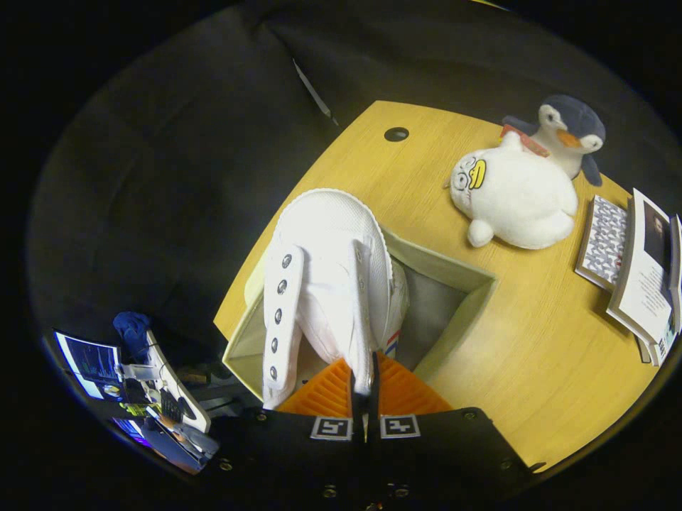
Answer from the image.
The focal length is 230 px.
does the camera sit more than 130 cm from the spot at (231, 185)

No.

Is the spot at (486, 153) nearer the camera than the spot at (204, 331), or is it the reverse?

The spot at (486, 153).

For the log: distance between the spot at (486, 153) and the spot at (201, 350)?

136.7 cm.

How far does the camera sit from the spot at (175, 311)?

77.7 cm.

If I drew a straight line from the spot at (229, 111) to the spot at (548, 273), how long would it be?

97.3 cm.

how far away is the spot at (231, 185) from the spot at (175, 311)

63.2 cm.

What's the camera depth reading for the spot at (548, 273)?

25.4 cm.

